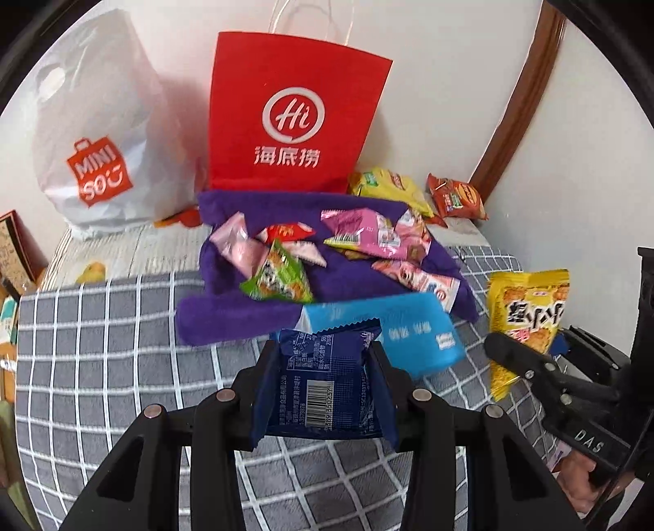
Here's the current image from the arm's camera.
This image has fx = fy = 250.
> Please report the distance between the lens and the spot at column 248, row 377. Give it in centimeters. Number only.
8.9
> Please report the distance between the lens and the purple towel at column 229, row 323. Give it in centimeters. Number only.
21.5
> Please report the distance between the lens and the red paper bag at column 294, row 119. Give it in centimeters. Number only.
28.9
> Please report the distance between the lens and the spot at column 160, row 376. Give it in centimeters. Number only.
19.1
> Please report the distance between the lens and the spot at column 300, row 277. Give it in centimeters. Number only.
24.4
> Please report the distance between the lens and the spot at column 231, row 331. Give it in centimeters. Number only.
22.3
